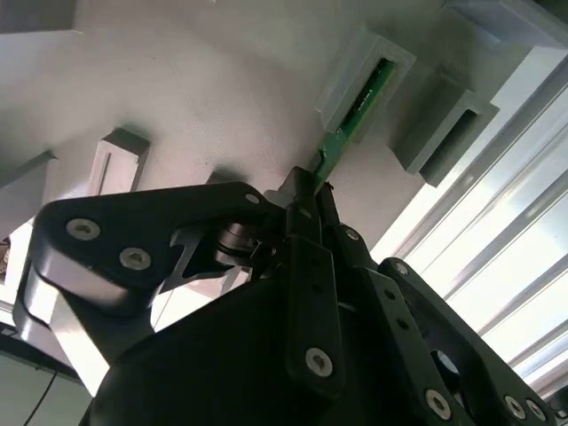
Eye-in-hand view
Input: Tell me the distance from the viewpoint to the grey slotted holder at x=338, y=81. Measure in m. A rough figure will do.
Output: Approx. 0.14 m.
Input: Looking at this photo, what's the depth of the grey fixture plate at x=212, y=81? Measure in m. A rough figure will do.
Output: Approx. 0.14 m.
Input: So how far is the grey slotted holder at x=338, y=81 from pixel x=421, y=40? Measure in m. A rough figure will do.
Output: Approx. 0.03 m.
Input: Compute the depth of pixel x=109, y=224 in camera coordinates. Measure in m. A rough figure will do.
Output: Approx. 0.08 m.
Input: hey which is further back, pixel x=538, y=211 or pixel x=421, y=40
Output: Pixel x=538, y=211.
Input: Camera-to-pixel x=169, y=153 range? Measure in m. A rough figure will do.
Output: Approx. 0.16 m.
